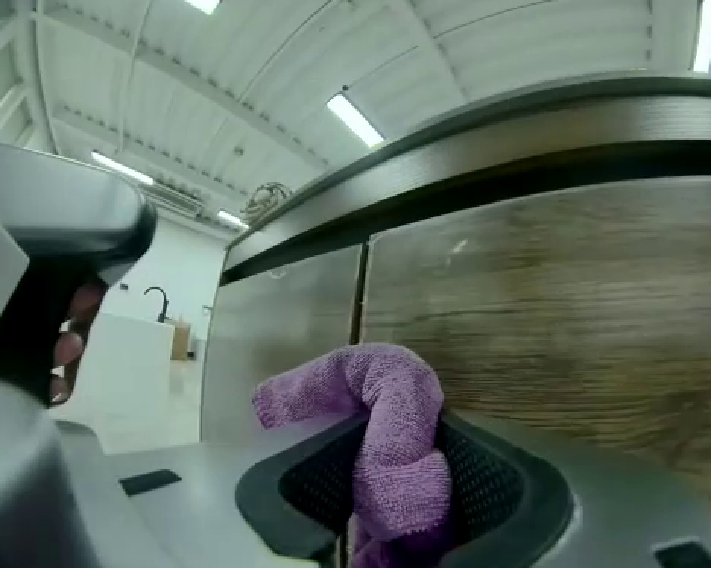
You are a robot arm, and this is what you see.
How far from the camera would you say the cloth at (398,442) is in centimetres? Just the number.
7.4

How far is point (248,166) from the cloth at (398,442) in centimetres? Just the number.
392.1

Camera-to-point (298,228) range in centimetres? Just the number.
25.9

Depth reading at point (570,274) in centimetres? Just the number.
7.9

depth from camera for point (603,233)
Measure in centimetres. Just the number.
7.1

